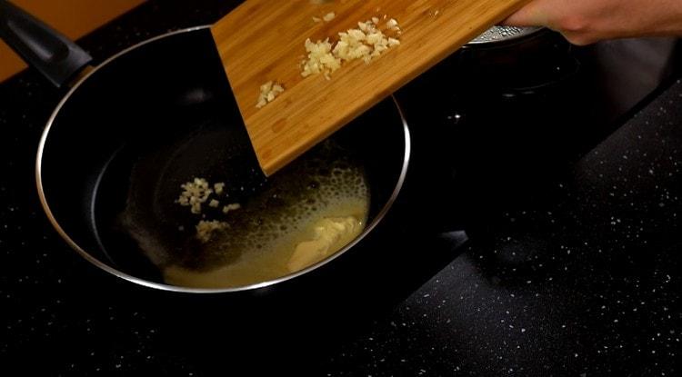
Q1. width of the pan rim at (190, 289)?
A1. 0.23 m

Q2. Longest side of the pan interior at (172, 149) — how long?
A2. 0.29 m

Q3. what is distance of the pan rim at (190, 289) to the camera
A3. 0.68 m

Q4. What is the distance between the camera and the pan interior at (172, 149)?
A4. 0.89 m

